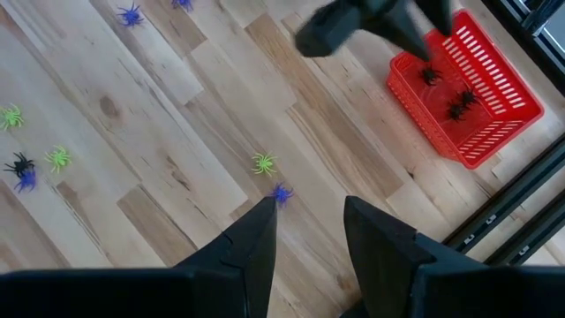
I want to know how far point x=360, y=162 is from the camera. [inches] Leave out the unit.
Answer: 14.6
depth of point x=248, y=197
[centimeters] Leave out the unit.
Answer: 36.4
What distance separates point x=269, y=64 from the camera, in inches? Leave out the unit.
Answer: 14.7
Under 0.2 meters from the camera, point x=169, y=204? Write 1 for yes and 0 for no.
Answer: 0
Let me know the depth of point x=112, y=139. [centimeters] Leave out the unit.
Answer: 36.1
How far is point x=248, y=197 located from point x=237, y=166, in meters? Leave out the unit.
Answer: 0.042
